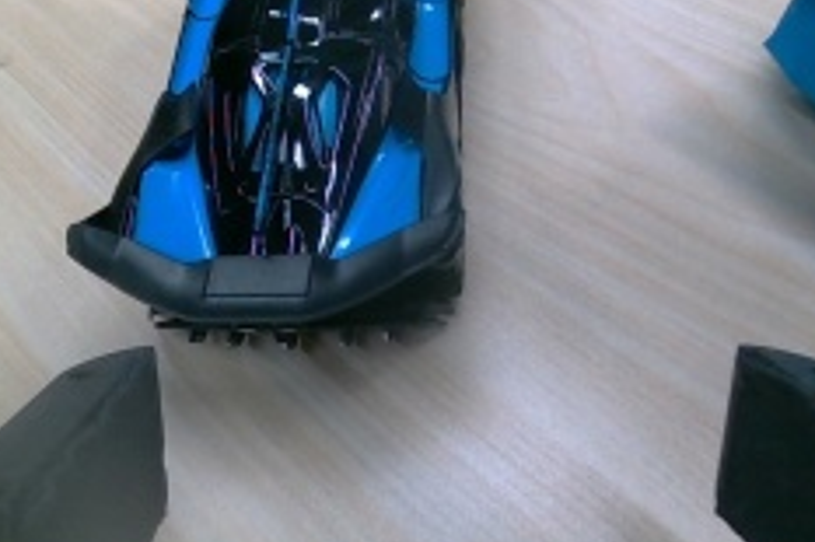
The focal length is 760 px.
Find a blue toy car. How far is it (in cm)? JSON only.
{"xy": [278, 229], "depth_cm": 13.2}
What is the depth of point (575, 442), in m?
0.133
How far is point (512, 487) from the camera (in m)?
0.131
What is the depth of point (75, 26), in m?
0.221
